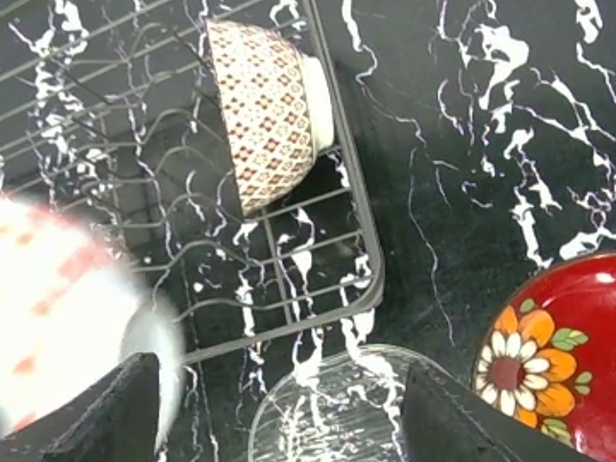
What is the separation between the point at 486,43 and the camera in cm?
45.5

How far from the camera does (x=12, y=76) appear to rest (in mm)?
586

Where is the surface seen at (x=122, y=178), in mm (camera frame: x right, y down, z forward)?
(-145, -40, 522)

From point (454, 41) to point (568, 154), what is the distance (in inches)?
4.31

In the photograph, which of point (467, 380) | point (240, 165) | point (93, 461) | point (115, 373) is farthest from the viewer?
point (467, 380)

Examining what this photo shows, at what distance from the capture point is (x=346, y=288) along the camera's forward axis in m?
0.44

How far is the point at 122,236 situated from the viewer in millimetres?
509

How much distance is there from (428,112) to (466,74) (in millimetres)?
34

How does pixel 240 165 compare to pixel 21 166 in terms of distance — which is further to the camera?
pixel 21 166

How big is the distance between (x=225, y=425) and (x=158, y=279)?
0.12 m

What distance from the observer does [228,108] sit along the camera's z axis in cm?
35.9

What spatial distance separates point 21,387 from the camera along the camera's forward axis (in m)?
0.16

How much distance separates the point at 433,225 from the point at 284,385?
143 millimetres

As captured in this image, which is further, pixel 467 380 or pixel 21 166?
pixel 21 166

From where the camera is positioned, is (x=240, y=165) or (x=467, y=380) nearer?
(x=240, y=165)

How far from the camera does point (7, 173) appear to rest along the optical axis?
562 mm

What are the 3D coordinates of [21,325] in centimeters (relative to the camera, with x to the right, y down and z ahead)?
(-7.1, 2.3, 16.1)

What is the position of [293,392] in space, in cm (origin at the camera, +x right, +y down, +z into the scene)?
(-1.0, 10.7, 43.7)

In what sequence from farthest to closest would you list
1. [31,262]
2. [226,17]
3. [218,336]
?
[226,17]
[218,336]
[31,262]

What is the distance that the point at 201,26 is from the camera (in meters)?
0.53

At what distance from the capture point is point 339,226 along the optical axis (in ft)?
1.50

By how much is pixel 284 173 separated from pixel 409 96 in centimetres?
12.6

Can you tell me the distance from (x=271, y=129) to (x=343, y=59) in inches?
5.66
